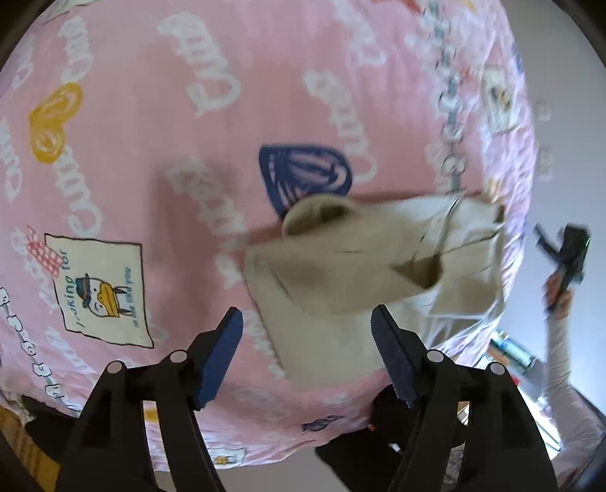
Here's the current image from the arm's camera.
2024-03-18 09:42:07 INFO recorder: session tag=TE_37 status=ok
Q1. Estimate depth: pixel (192, 324). In centimetres, please.
A1. 28 cm

Q2. How far off is pixel (454, 83) from the pink patterned blanket at (157, 123) in centimetres?
A2. 50 cm

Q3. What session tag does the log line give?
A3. The session tag in the log line is TE_37.

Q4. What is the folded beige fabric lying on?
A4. The pink patterned bedding

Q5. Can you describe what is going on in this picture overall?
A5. Two dark gripper jaws reach in from the bottom edge over pink patterned bedding, where a folded beige piece of fabric is lying. At the right, an arm in a light sleeve holds up a dark handheld device. A pale wall or floor area shows beyond the bedding.

Q6. How much farther than the pink patterned blanket at (157, 123) is pixel (454, 83) from the camera in centimetres?
A6. 11 cm

Q7. Is pixel (220, 165) less than 40 cm out from the lens? Return a boolean.
A7. True

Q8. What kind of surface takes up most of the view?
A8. Most of the view is soft pink bedding printed with writing, hearts and cartoon pictures.

